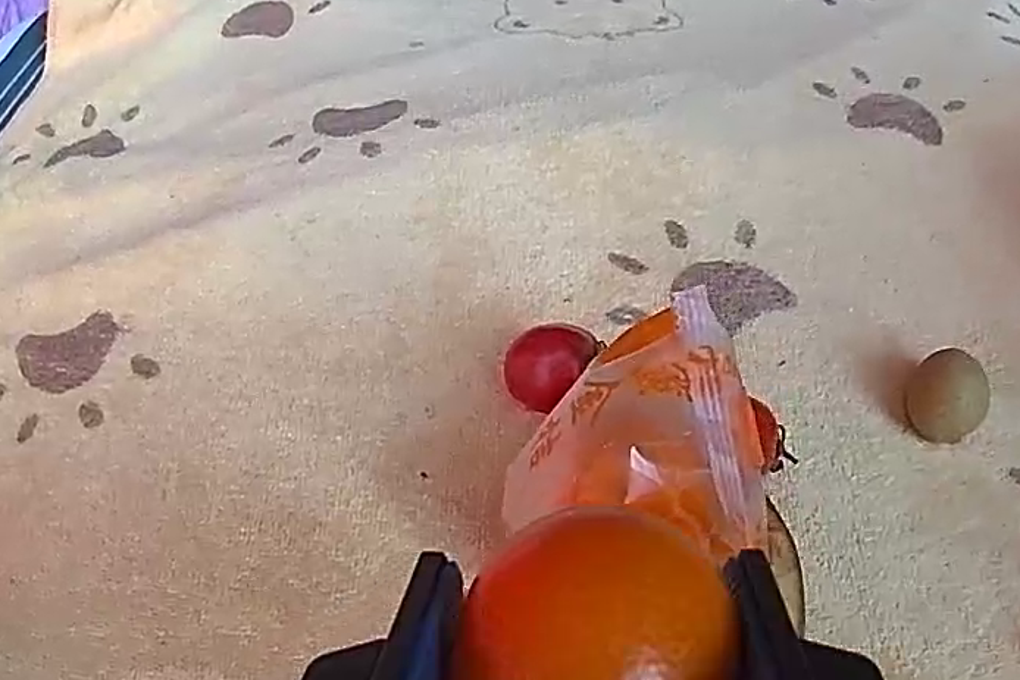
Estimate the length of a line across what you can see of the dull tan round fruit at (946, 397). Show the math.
Physical span ≈ 3.0 cm
Endpoints: (946, 348), (946, 444)
Apparent span = 444 - 348 = 96 px
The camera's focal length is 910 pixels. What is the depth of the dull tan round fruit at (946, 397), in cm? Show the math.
Distance from the camera = focal length * physical span / apparent span = 910 * 3.0 / 96 = 28.4 cm
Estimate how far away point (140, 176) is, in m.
0.357
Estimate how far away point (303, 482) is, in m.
0.258
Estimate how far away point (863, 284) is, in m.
0.323
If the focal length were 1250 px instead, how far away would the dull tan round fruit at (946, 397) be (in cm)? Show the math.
Distance from the camera = focal length * physical span / apparent span = 1250 * 3.0 / 96 = 39.1 cm
